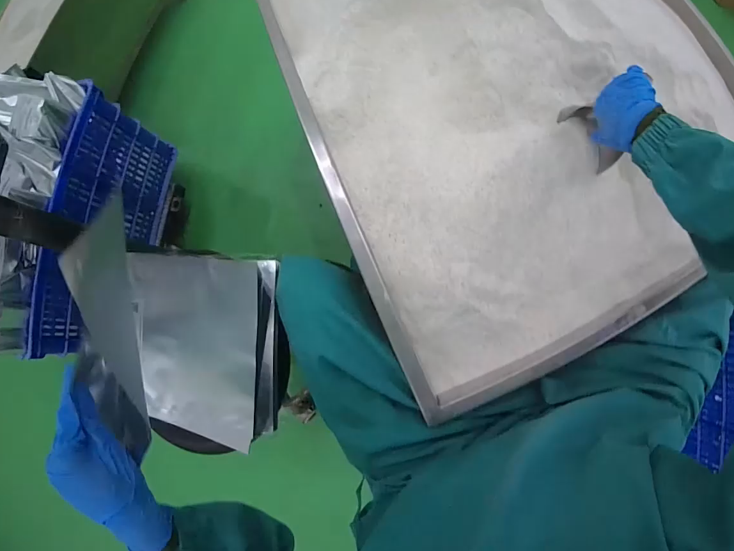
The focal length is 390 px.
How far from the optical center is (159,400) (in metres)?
0.50

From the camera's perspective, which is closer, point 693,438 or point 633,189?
point 633,189

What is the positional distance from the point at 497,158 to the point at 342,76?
245mm

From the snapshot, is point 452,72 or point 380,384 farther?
point 452,72

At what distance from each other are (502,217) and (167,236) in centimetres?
99.0

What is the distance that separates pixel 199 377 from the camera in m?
0.49

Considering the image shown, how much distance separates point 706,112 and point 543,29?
297 mm

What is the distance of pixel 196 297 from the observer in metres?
0.50

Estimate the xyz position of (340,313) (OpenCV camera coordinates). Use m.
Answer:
(-0.031, 0.044, 0.454)

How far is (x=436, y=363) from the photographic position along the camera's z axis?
18.48 inches

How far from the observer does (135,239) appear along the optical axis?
89.6 cm

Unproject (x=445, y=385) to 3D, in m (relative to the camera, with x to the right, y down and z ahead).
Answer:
(0.096, 0.137, 0.469)

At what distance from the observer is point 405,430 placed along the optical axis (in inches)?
17.51

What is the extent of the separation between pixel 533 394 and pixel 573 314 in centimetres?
12.6

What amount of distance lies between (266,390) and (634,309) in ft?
1.57

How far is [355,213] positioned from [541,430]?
31.3 centimetres

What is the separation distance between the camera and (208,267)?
500 millimetres

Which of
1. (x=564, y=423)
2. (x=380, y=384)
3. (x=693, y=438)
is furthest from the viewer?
(x=693, y=438)

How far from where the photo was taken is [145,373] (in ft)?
1.67

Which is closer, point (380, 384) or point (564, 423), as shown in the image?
point (564, 423)

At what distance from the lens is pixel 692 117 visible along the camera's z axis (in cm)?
41.3

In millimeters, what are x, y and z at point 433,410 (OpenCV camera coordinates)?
(71, 150, 414)

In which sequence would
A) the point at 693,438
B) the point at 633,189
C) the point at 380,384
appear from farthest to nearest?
the point at 693,438 → the point at 633,189 → the point at 380,384
